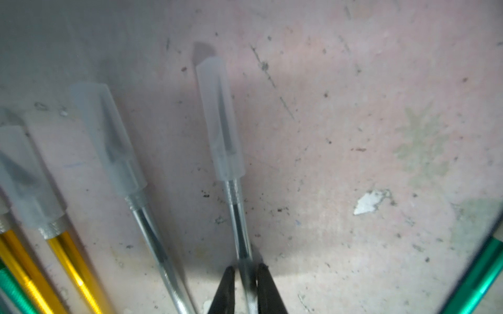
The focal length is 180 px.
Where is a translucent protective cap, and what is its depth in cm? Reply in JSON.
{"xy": [215, 120], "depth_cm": 7.1}
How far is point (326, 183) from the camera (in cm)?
8.0
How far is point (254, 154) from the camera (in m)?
0.08
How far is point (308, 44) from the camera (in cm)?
6.4
